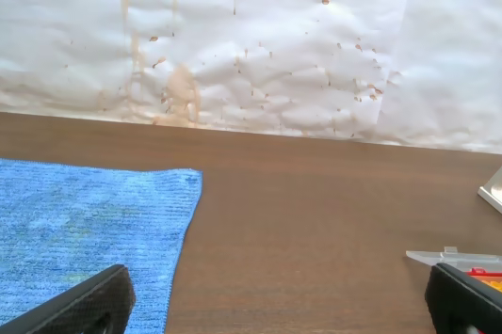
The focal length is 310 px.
Centering the tool tip on the blue cloth located at (72,220) calls for a sideways translation of 23.7 centimeters left.
The fingertips would draw even with the blue cloth located at (72,220) after a forward move of 19.4 centimeters.
